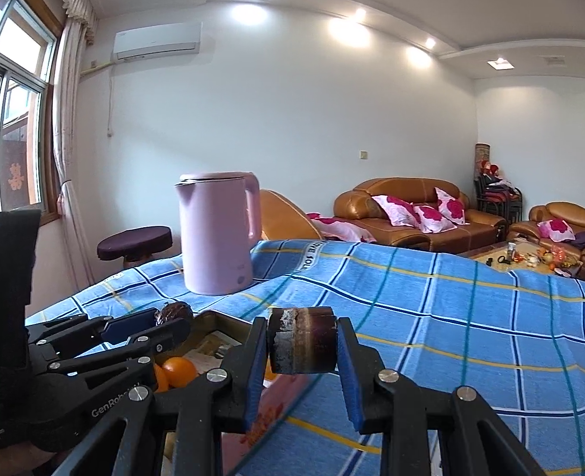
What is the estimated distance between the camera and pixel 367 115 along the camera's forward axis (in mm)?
2615

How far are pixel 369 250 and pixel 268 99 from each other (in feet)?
7.239

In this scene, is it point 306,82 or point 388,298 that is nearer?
point 388,298

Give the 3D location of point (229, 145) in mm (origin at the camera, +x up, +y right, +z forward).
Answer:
(809, -548, 2178)

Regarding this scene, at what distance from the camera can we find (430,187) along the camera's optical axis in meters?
2.833

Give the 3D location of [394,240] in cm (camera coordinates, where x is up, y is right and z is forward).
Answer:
(-1.1, 77.7, 191.8)

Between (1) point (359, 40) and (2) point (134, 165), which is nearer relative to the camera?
(2) point (134, 165)

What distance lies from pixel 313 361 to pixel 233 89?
8.105 ft

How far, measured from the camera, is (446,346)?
0.273 metres

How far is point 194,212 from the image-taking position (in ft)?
1.389

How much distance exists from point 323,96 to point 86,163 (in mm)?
2308

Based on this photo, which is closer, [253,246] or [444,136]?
[253,246]

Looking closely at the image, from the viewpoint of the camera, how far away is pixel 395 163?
287.3 centimetres

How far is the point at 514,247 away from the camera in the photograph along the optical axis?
4.271ft

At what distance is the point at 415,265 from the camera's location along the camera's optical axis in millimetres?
416

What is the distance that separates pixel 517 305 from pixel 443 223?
230.7 cm

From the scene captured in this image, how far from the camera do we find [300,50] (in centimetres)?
219.8
